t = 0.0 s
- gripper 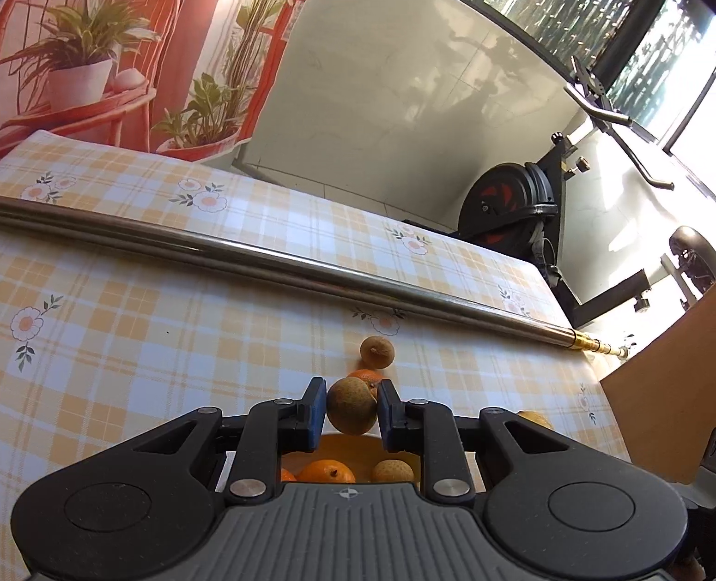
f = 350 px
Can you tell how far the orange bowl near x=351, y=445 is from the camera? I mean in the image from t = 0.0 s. About 21 centimetres.
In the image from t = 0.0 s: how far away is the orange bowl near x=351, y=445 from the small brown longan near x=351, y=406 About 10 centimetres.
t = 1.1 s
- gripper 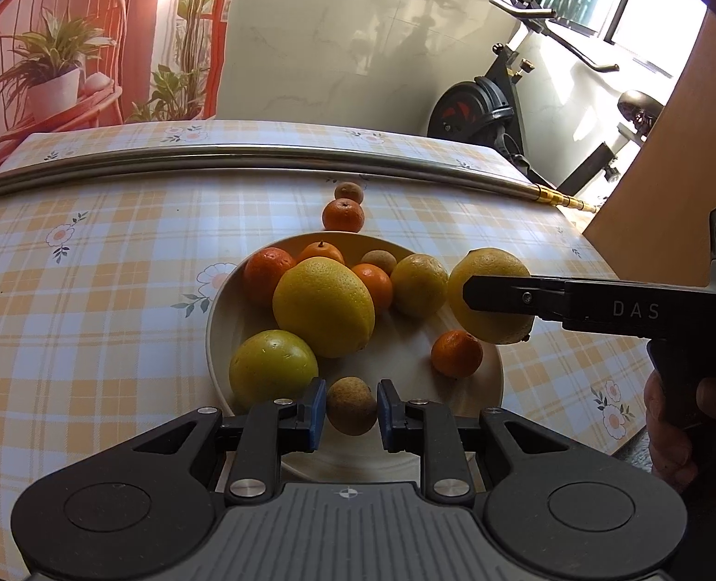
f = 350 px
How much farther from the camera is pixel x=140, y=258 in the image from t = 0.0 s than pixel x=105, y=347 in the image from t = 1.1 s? 8 centimetres.
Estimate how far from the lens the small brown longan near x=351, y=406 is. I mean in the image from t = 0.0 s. About 13 centimetres.
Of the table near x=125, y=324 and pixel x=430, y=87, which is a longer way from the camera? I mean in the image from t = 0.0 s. Pixel x=430, y=87.
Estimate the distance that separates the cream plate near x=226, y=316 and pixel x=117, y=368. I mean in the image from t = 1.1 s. About 8 centimetres.
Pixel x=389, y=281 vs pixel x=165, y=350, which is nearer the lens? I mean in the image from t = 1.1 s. Pixel x=165, y=350.
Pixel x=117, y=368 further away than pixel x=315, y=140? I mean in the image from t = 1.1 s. No.
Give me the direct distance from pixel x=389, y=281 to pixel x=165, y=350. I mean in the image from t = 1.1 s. About 16 centimetres.
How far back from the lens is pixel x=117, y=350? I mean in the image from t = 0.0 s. About 20 centimetres.
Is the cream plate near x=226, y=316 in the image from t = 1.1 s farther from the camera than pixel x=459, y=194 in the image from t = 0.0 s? No.
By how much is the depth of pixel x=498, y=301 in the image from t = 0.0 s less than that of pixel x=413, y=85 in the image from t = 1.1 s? 94 centimetres.
